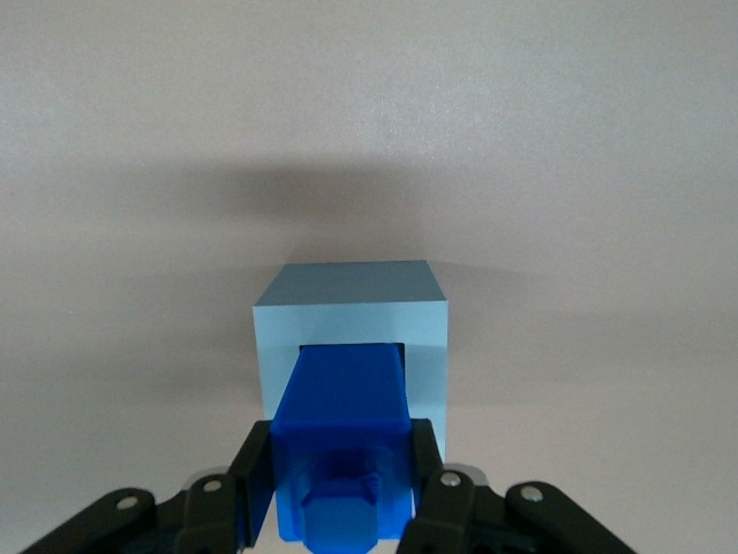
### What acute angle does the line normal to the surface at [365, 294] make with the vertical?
about 90°

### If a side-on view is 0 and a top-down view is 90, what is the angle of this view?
about 74°

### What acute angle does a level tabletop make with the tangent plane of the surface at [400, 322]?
about 1°

